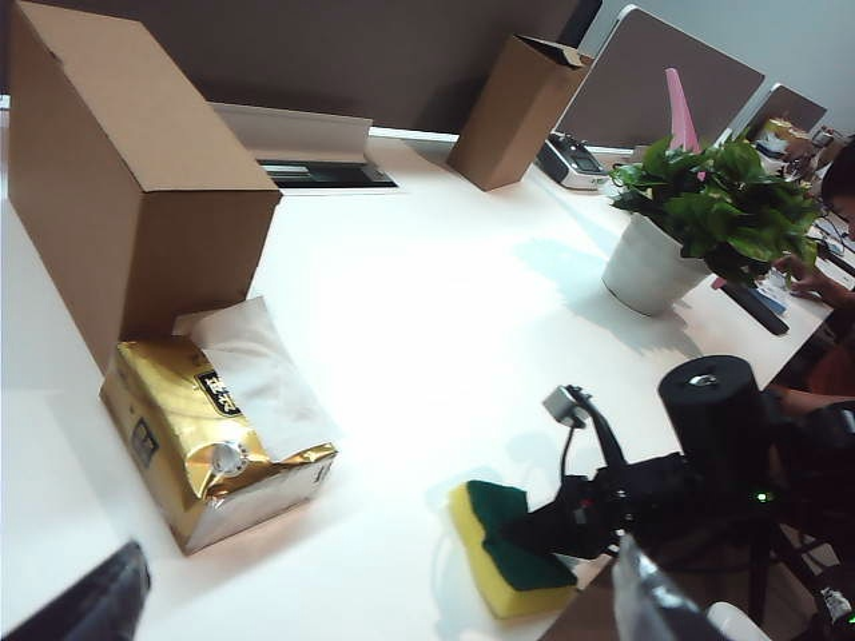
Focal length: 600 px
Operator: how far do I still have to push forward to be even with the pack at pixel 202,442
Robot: 22.5 cm
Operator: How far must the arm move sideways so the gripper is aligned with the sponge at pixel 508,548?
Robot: 6.0 cm to the right
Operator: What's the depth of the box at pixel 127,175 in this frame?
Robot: 35.5 cm
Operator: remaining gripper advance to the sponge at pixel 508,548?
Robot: 26.3 cm
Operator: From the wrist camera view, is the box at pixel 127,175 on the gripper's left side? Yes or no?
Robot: yes
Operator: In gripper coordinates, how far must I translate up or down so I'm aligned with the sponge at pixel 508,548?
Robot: 30.3 cm down
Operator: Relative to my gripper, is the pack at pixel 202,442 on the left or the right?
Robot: left
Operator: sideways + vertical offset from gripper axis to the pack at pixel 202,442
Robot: 13.8 cm to the left; 16.6 cm down
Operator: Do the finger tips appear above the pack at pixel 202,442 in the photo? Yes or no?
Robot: no
